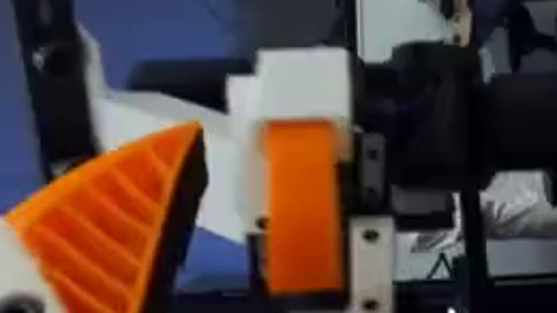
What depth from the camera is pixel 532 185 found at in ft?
5.710

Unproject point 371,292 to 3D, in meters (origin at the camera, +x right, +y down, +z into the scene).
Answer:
(0.042, 0.061, 0.354)

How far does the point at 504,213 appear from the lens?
173.6 cm

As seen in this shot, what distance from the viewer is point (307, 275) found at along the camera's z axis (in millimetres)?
234

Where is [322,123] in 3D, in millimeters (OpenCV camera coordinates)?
(14, -11, 251)

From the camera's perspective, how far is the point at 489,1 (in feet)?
2.994

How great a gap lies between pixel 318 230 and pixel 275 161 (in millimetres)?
26

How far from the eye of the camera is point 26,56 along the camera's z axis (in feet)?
1.223

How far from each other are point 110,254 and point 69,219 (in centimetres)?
1.3

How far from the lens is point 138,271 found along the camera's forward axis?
0.426 ft

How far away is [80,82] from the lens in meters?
0.380

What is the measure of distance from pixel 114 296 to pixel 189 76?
28.3cm

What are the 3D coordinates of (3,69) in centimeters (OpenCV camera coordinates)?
(-89.8, -29.1, 268.3)

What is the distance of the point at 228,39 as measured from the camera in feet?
8.606

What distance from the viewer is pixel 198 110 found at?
0.375 meters
